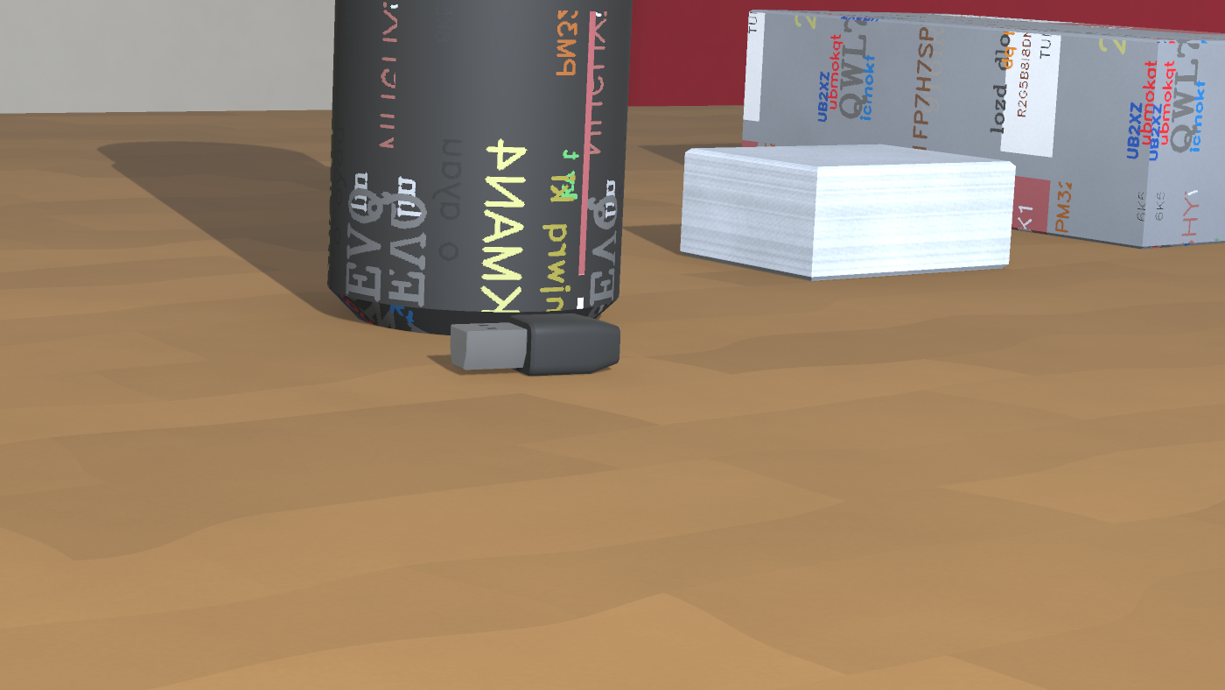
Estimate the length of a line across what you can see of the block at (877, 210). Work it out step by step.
Actual size ≈ 8.5 cm
Edges: (682, 215), (1011, 208)
Apparent size = √((1011 − 682)² + (215 − 208)²) = 329 px
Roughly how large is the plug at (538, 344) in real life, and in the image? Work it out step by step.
Actual size ≈ 3.2 cm
Edges: (450, 347), (619, 342)
Apparent size = √((619 − 450)² + (347 − 342)²) = 169 px
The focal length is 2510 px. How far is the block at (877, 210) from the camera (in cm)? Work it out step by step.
Distance = focal length × actual size ÷ apparent size = 2510 × 8.5 ÷ 329 = 64.8 cm
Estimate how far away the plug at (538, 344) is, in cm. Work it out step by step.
Distance = focal length × actual size ÷ apparent size = 2510 × 3.2 ÷ 169 = 47.5 cm
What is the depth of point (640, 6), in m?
4.309
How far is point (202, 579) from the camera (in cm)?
30.9
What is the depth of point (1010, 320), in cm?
55.7
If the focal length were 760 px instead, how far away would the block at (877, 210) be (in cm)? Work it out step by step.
Distance = focal length × actual size ÷ apparent size = 760 × 8.5 ÷ 329 = 19.6 cm
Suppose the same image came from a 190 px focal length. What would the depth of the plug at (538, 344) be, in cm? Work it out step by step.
Distance = focal length × actual size ÷ apparent size = 190 × 3.2 ÷ 169 = 3.6 cm
